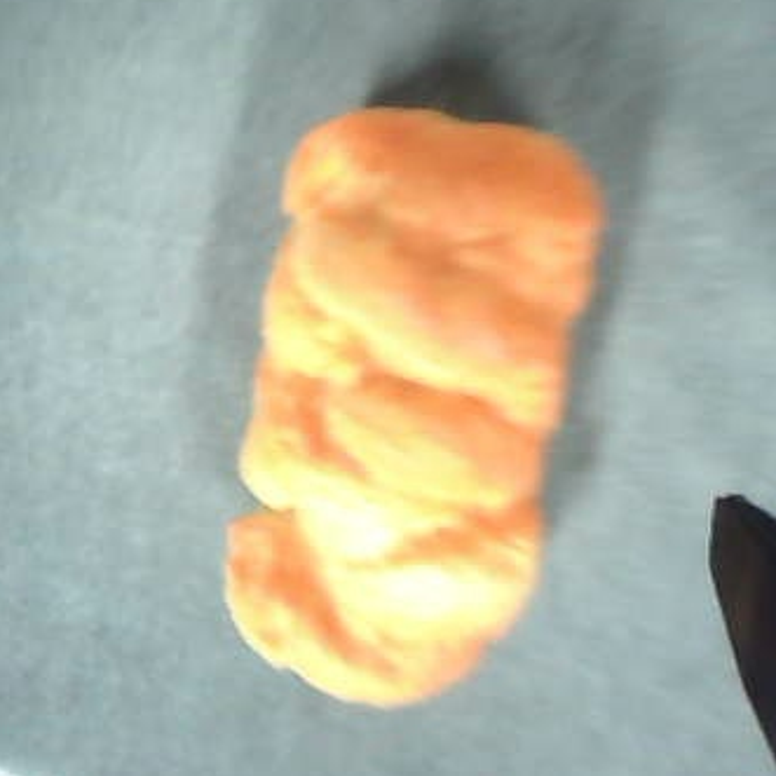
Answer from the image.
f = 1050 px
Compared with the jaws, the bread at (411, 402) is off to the right.
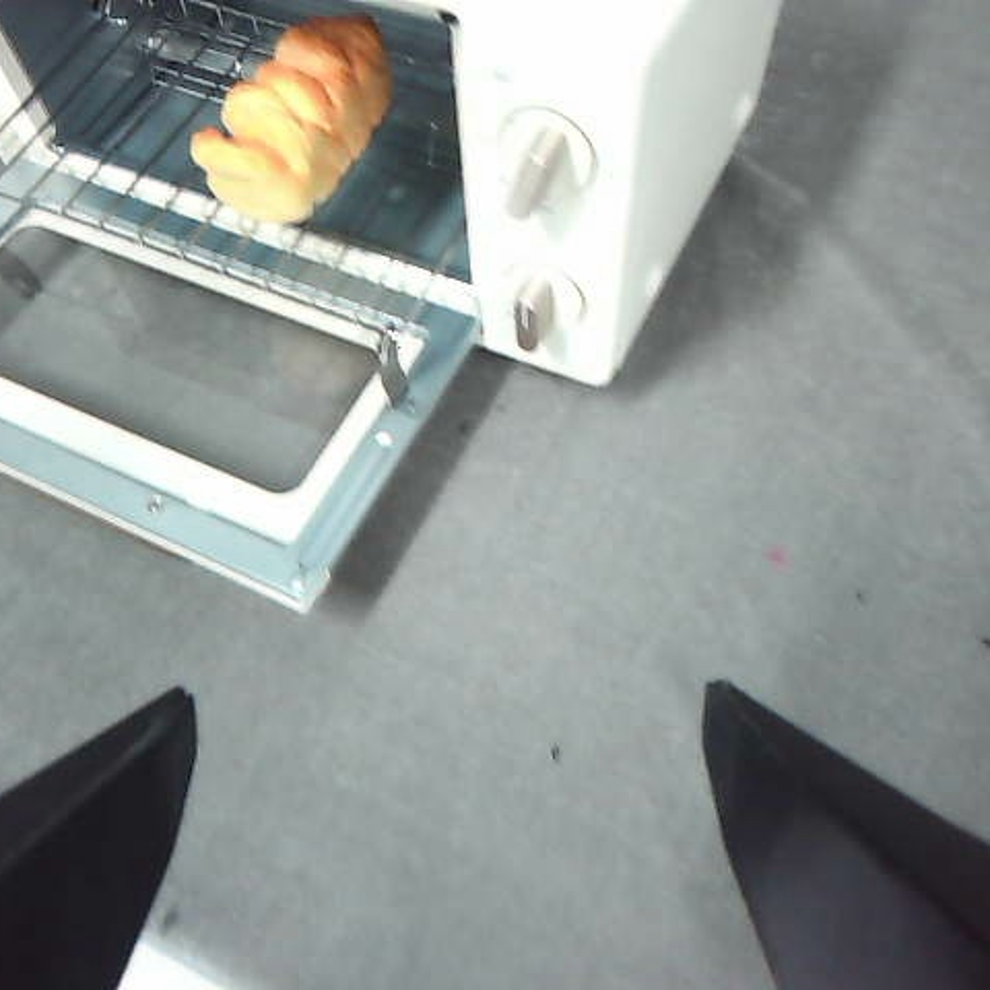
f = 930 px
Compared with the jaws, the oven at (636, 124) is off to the right.
